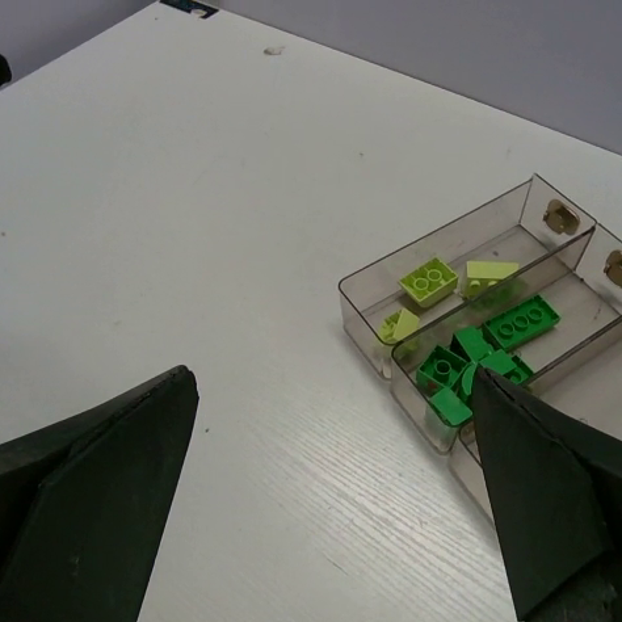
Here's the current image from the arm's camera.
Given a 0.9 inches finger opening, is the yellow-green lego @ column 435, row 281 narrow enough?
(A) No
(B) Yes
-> A
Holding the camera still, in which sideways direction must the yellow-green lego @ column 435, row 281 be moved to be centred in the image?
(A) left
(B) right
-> A
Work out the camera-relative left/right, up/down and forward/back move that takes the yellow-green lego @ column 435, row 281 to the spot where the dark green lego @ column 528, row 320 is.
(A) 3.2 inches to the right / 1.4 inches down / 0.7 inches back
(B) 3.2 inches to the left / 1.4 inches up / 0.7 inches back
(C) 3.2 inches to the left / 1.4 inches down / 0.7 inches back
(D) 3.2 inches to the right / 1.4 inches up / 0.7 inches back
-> A
